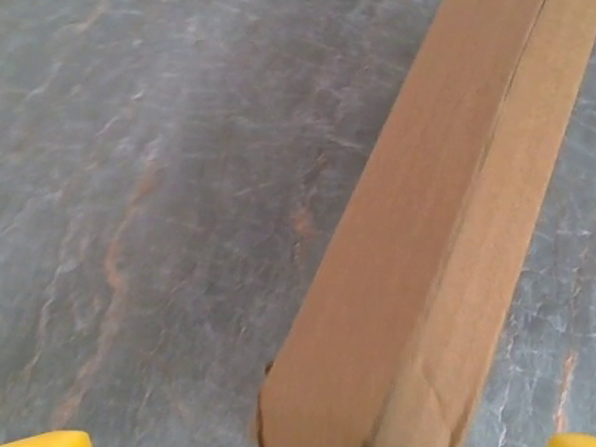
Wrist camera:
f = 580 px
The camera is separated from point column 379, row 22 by 41.0 centimeters.
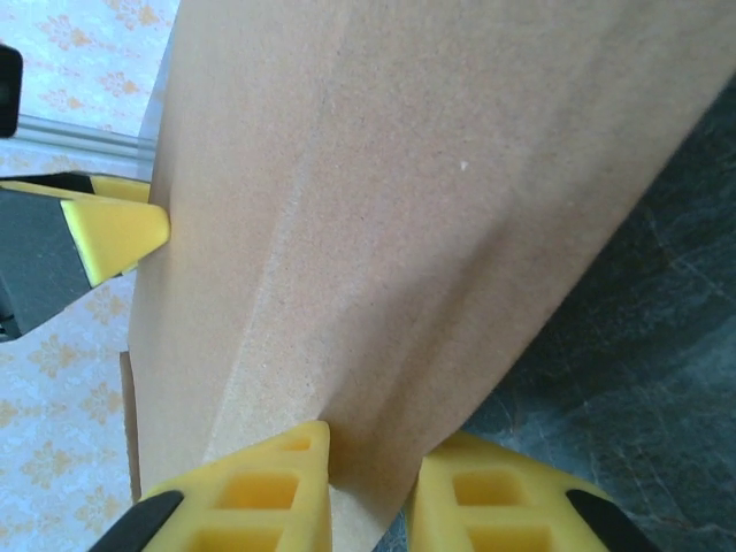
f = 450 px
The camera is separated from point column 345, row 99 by 10.3 centimeters.
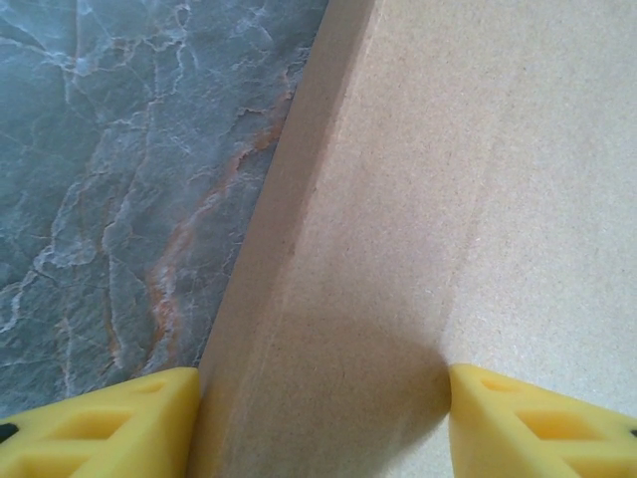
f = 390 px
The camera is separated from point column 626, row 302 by 12.4 centimeters.
